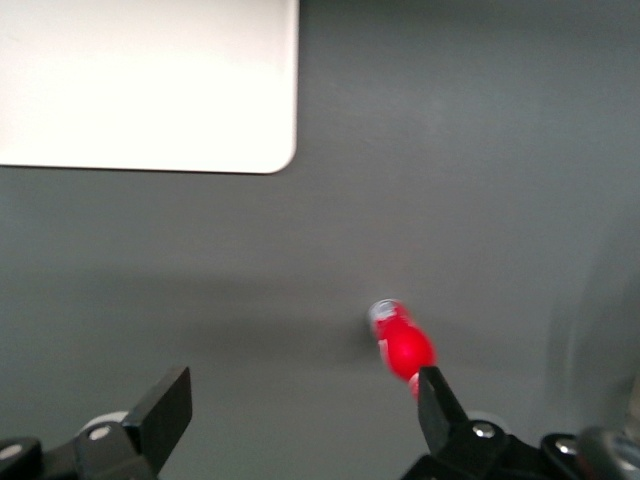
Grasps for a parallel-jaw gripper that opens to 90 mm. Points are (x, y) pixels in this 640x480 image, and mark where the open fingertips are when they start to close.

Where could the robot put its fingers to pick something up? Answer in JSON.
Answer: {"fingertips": [[371, 353], [442, 349]]}

